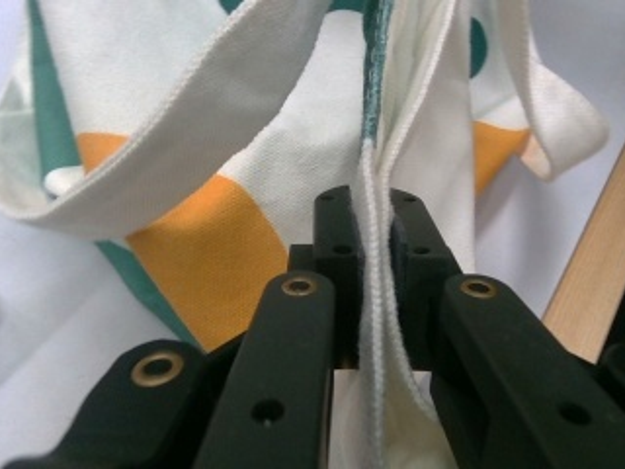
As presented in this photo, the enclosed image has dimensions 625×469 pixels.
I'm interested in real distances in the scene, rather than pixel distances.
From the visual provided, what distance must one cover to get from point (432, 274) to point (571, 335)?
0.142 meters

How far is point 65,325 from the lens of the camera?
0.182 meters

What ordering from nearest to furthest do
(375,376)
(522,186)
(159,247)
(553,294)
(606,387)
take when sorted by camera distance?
(606,387) → (375,376) → (159,247) → (553,294) → (522,186)

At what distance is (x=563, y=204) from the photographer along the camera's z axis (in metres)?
0.210

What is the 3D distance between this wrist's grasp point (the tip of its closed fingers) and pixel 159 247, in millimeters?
85

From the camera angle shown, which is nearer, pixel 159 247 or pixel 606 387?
pixel 606 387

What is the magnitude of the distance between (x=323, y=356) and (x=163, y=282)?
0.373 feet

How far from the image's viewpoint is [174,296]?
6.30 inches

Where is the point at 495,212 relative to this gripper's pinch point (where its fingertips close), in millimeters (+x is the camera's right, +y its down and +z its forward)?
(80, -7, 98)

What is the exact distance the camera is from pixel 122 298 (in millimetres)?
187

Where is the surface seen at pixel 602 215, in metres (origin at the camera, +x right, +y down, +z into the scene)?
(0.149, -0.010, 0.209)

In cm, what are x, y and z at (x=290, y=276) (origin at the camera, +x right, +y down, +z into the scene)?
(-0.4, 0.8, 8.1)

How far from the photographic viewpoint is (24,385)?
0.558 ft

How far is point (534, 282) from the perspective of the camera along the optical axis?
18.9 centimetres

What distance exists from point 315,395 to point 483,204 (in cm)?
17.7

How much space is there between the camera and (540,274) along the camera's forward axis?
0.191 meters

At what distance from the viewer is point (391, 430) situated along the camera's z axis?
8.0cm

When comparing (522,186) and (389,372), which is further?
(522,186)

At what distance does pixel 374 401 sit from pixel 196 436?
0.111ft

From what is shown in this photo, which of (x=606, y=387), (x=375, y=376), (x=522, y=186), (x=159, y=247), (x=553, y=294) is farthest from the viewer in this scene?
(x=522, y=186)

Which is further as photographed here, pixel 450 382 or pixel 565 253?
pixel 565 253

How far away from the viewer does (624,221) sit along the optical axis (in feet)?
0.691

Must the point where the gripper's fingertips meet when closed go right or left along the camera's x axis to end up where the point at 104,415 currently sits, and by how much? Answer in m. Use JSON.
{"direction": "left", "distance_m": 0.037}

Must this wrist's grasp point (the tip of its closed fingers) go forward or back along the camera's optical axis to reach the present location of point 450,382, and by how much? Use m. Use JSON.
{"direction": "back", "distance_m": 0.034}

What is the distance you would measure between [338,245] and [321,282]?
0.039 ft

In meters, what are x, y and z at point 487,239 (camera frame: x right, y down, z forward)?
(0.083, 0.002, 0.198)
